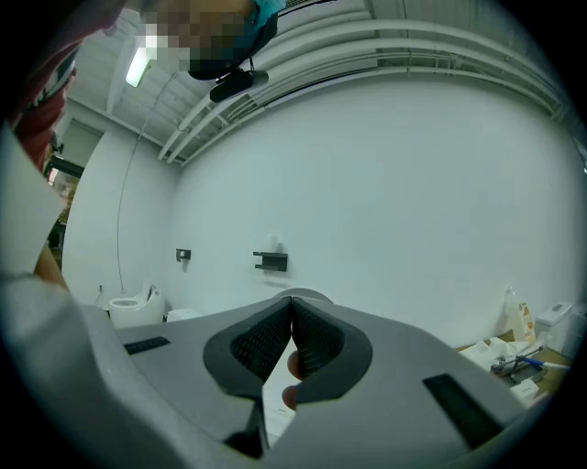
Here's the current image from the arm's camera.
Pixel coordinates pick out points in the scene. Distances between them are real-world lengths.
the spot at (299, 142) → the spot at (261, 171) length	35 centimeters
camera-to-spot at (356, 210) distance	62 centimeters
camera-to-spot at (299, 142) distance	88 centimeters
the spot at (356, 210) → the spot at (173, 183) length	284 centimeters
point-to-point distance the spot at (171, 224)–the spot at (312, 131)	216 centimeters
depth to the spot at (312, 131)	86 centimeters
